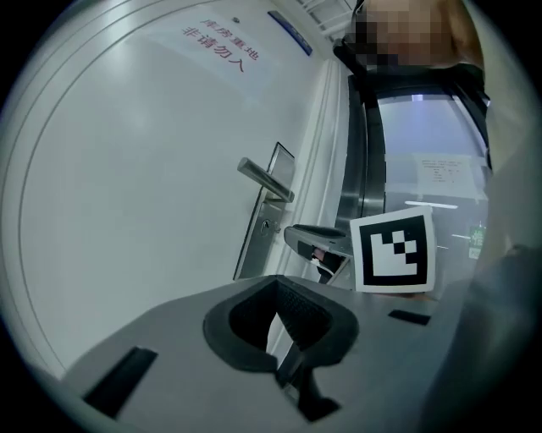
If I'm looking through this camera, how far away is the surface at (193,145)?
In camera coordinates, the surface at (193,145) has a depth of 172 millimeters.
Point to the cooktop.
I can't see the cooktop here.
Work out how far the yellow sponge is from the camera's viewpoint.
I can't spot any yellow sponge.
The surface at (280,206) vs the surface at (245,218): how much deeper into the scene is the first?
The range offset of the surface at (280,206) beyond the surface at (245,218) is 48 millimeters.
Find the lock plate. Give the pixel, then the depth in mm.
(262,227), 272 millimeters
